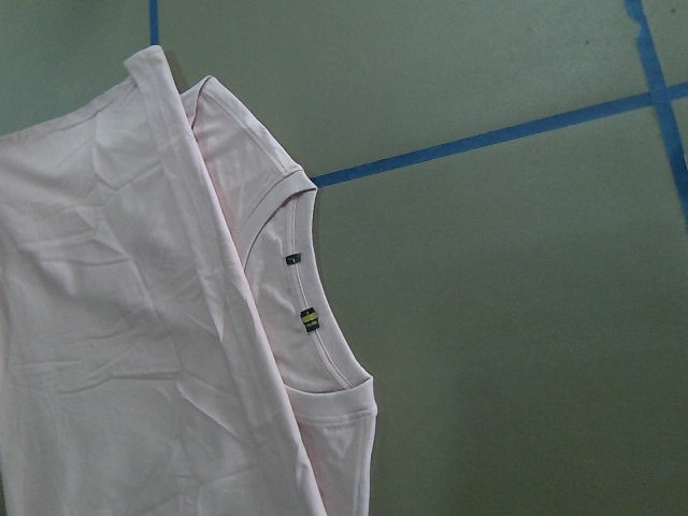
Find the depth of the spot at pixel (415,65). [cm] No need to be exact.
39 cm.
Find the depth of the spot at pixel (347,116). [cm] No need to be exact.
40 cm.
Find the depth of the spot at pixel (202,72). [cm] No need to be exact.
46 cm.
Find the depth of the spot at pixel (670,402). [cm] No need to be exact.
29 cm.
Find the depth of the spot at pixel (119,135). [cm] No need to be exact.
48 cm.
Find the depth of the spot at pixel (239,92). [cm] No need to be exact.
44 cm.
